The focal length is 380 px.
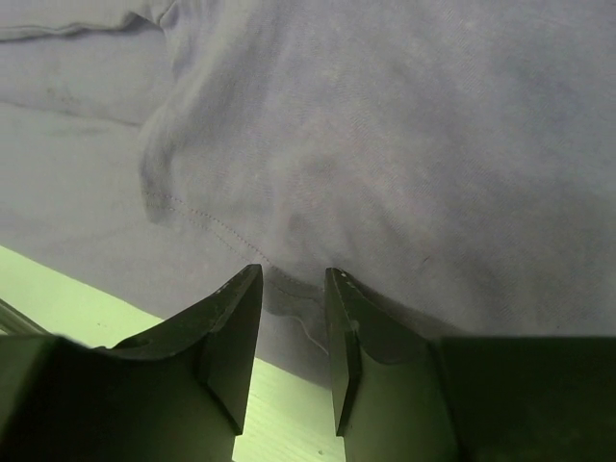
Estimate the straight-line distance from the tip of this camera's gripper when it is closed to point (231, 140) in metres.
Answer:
0.065

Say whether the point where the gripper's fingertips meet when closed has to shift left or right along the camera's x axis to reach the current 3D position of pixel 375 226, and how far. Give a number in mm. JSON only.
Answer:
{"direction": "right", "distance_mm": 31}

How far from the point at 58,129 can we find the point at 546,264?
10.23 inches

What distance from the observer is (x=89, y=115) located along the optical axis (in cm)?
20.8

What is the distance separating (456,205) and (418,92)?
0.128ft

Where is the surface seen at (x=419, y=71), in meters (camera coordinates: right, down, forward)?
(0.036, -0.053, 0.121)

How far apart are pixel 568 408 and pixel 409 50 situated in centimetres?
11.7

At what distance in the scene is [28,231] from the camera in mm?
267

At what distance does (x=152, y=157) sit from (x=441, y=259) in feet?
0.454

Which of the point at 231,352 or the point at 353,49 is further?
the point at 353,49

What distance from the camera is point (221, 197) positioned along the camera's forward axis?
0.561 feet

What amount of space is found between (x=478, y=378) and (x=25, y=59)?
29.3 centimetres

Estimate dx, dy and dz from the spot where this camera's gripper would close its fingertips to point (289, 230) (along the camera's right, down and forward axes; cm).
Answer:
(-0.2, -1.9, 0.7)

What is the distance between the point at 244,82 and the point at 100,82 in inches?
3.83

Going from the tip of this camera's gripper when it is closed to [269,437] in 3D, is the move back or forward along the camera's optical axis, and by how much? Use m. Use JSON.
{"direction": "forward", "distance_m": 0.042}

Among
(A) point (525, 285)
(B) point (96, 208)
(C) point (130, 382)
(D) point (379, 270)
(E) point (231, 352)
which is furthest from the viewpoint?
(B) point (96, 208)

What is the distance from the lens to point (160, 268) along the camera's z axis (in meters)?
0.205

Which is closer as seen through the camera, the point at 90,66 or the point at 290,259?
the point at 290,259

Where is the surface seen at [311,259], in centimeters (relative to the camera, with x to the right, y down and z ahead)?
(0.1, 0.9, 15.5)

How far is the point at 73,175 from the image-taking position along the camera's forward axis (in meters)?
0.227

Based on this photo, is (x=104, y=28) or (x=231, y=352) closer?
(x=231, y=352)

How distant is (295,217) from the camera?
0.153 m

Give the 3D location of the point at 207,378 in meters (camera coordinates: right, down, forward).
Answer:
(-0.019, 0.027, 0.072)

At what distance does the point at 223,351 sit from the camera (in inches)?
3.37

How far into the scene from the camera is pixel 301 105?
0.473 feet

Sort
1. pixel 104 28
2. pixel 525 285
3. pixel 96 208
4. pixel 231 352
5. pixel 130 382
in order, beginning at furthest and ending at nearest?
1. pixel 96 208
2. pixel 104 28
3. pixel 525 285
4. pixel 231 352
5. pixel 130 382

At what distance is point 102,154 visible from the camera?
0.209 m
